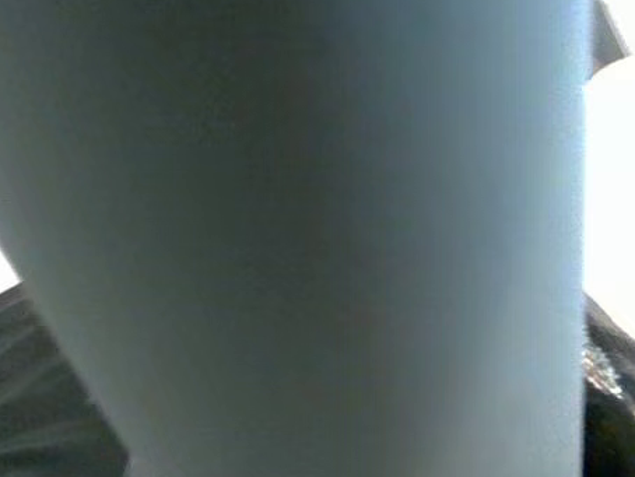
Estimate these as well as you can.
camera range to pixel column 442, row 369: 0.058 metres
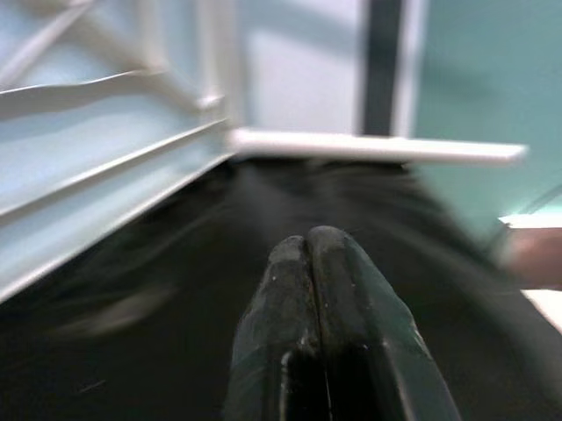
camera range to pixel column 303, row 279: 0.072 metres
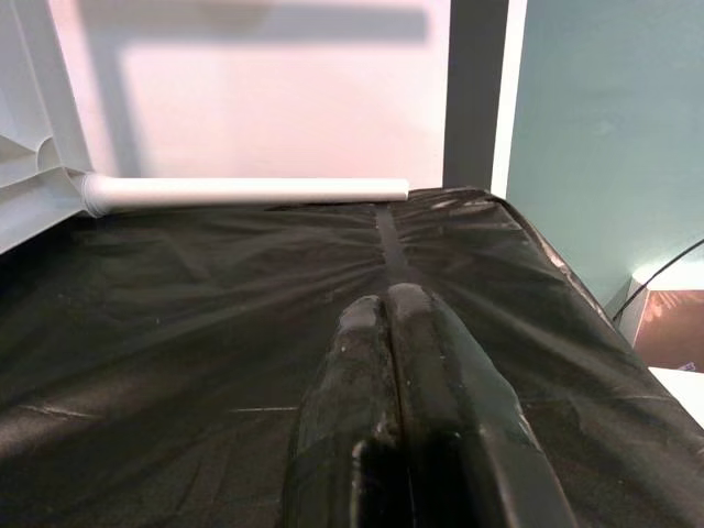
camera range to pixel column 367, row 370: 0.065 metres
